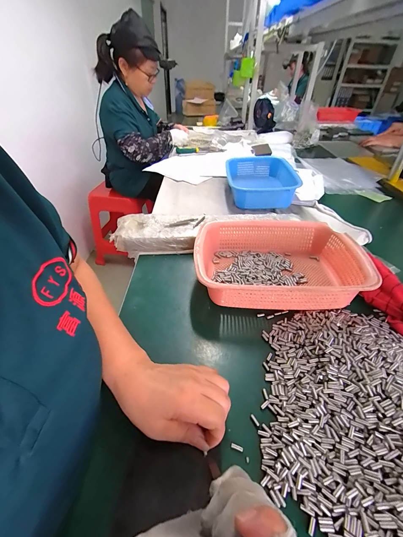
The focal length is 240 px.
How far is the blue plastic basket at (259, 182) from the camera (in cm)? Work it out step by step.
Edges: (228, 182), (302, 182)
Actual span ≈ 24.3 cm
Span in pixels = 302 - 228 = 74 px
Depth = focal length × actual span / span in pixels = 240 × 24.3 / 74 = 78.8 cm
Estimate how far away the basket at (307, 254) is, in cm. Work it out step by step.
Edges: (194, 266), (375, 266)
Actual span ≈ 34.9 cm
Span in pixels = 375 - 194 = 181 px
Depth = focal length × actual span / span in pixels = 240 × 34.9 / 181 = 46.3 cm
